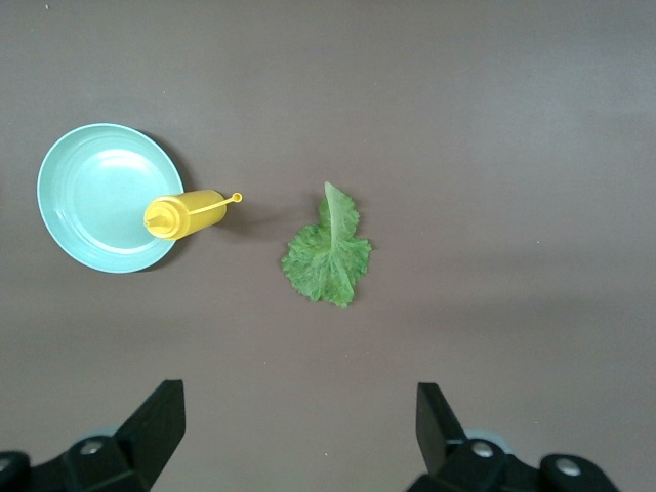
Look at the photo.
Operator: If this photo were mirrored by mistake, on which side of the yellow squeeze bottle at (174, 215) would the leaf appear, left or right?
1) right
2) left
Robot: 2
Operator: After a vertical flip (top swapped with bottom), which half of the image would the yellow squeeze bottle at (174, 215) be in, left or right?
1) left
2) right
Robot: 1
